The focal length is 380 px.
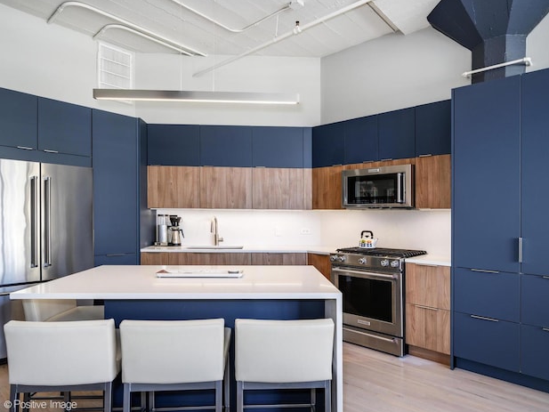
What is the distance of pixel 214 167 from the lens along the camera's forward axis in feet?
15.9

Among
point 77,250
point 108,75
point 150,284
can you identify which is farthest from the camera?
point 108,75

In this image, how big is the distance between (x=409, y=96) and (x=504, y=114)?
4.52ft

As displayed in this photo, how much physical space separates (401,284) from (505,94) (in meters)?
1.84

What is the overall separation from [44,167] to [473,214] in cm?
394

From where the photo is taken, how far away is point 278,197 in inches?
192

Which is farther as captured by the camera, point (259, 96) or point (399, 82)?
point (399, 82)

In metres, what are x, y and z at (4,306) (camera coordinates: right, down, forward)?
(-2.39, 0.89, 3.38)

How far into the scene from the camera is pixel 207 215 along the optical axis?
516 cm

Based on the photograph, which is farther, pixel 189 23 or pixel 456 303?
pixel 189 23

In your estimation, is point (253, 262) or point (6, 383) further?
point (253, 262)

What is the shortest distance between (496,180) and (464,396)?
1.68m

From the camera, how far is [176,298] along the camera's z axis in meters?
2.02

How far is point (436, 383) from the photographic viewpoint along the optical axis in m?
3.01

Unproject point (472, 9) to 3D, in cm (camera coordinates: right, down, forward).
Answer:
(170, -168, 323)

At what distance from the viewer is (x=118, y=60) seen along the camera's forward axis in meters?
4.85

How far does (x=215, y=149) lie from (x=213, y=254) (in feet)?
4.44

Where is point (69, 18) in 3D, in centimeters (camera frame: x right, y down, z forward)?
(-219, -201, 410)

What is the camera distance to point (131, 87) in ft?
16.4

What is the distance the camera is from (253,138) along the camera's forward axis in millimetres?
4863

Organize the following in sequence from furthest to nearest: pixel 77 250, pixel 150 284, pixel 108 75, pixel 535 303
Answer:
pixel 108 75 → pixel 77 250 → pixel 535 303 → pixel 150 284

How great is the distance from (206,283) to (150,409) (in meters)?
0.79

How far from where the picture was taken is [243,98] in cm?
293
